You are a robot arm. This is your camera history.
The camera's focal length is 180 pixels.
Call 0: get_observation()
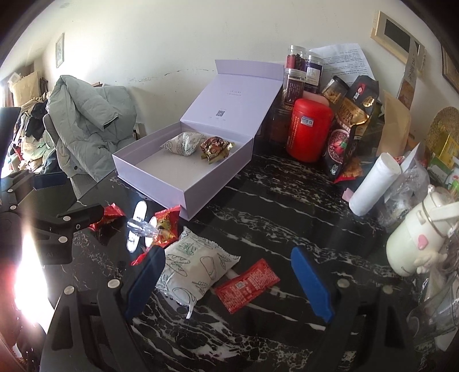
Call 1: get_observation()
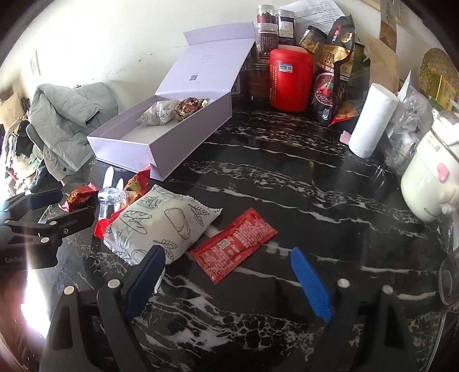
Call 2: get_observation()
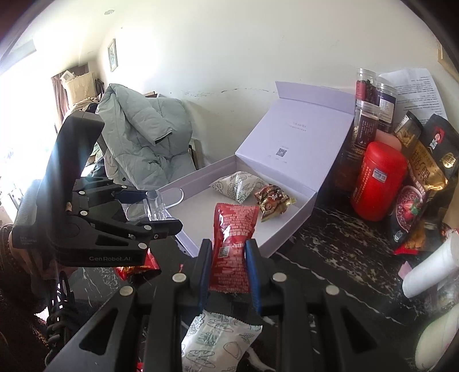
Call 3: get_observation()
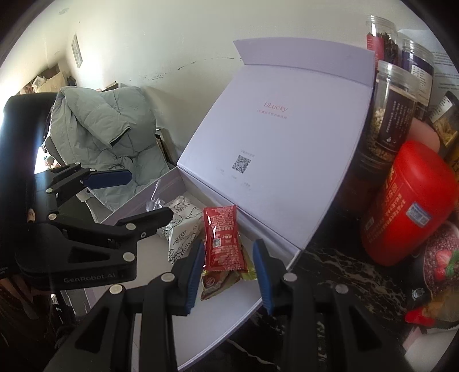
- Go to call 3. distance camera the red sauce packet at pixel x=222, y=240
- It's roughly 0.172 m from the lens.
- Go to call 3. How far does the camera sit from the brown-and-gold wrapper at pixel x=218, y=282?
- Looks like 0.165 m.
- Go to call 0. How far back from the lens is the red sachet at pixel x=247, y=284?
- The red sachet at pixel x=247, y=284 sits about 0.194 m away.
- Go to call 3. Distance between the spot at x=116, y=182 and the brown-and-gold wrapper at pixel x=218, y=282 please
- approx 0.154 m
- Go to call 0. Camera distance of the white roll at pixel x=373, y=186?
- Depth: 0.241 m.
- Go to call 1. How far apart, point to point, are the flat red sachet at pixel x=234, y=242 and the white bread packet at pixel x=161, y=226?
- approx 0.066 m
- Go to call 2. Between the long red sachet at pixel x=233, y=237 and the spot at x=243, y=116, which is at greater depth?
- The spot at x=243, y=116 is further away.
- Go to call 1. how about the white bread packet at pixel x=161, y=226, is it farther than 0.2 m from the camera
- no
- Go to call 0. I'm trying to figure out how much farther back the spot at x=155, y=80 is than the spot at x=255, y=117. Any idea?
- My estimate is 0.279 m.
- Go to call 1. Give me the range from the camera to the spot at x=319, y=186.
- Looks like 0.204 m.
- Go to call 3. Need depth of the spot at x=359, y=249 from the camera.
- Roughly 0.193 m from the viewpoint.
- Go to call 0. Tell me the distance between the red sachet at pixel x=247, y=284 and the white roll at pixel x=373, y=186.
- I get 0.278 m.
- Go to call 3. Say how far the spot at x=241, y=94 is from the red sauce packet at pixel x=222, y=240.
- 0.214 m or so.
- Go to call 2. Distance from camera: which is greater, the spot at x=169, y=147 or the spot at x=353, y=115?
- It would be the spot at x=169, y=147.
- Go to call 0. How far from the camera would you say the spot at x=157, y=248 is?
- Roughly 0.101 m.
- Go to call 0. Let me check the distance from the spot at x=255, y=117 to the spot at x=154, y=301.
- About 0.411 m apart.
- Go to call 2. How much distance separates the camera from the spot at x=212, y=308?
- It's about 0.206 m away.
